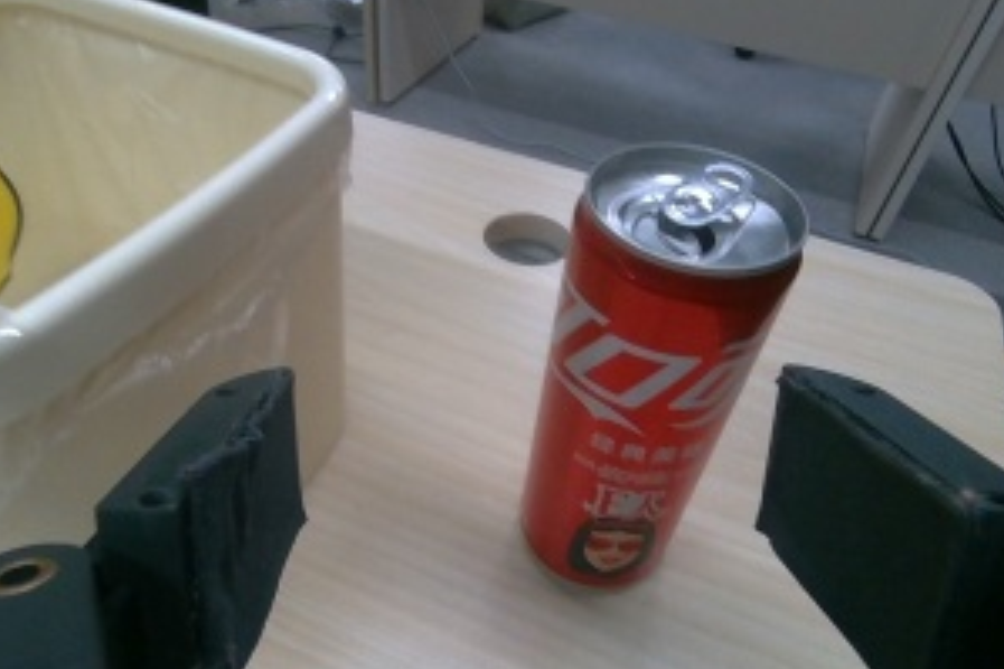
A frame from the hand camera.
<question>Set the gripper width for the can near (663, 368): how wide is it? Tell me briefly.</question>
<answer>Approximately 5.2 cm.</answer>
